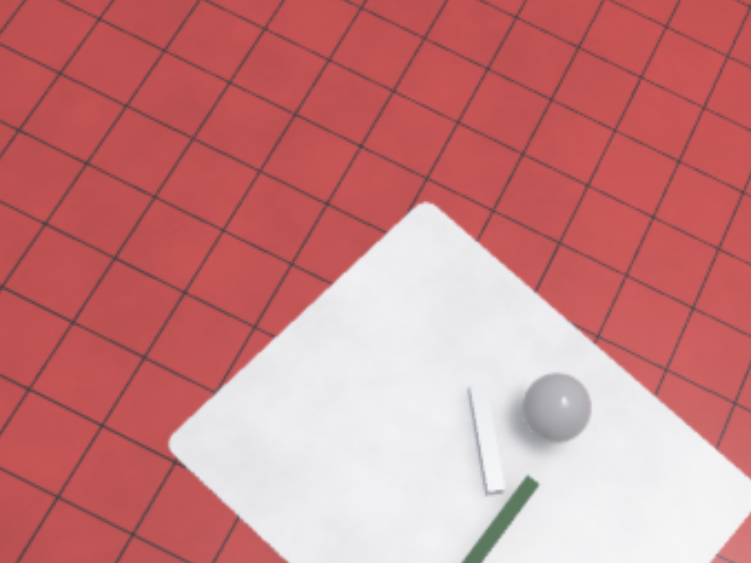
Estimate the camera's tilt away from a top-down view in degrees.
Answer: 24
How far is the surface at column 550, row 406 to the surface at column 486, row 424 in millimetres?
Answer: 46
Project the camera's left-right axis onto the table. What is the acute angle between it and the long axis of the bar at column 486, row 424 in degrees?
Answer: 82
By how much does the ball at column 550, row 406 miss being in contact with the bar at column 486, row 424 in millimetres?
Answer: 19
